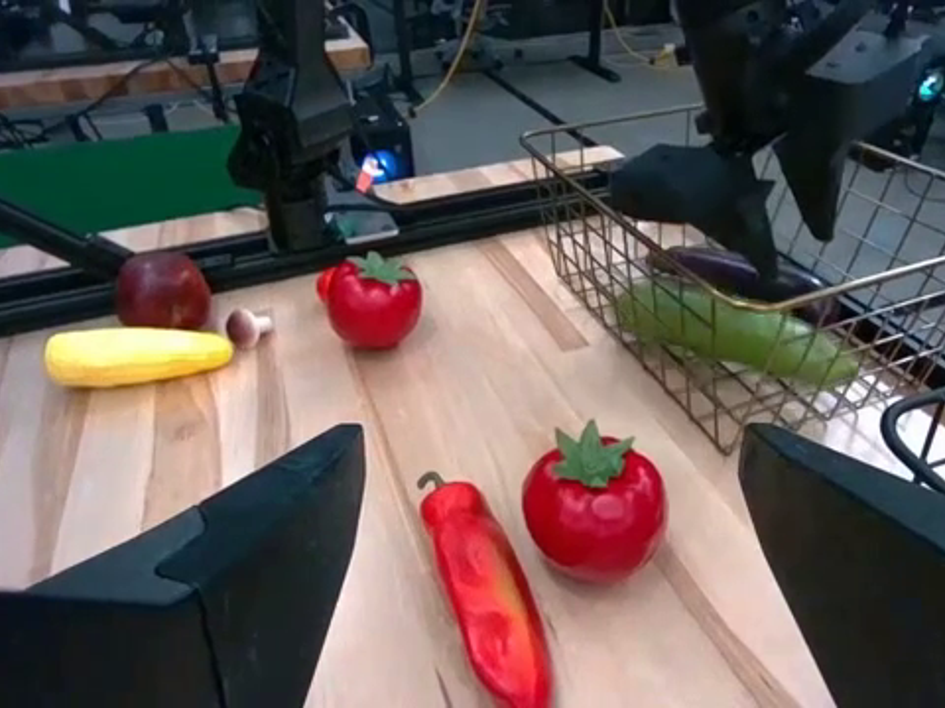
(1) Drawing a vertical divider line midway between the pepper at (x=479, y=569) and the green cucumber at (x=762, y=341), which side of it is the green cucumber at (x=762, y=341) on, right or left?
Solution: Right
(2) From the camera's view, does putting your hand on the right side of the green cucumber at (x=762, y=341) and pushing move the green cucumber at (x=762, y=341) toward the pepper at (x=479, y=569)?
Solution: Yes
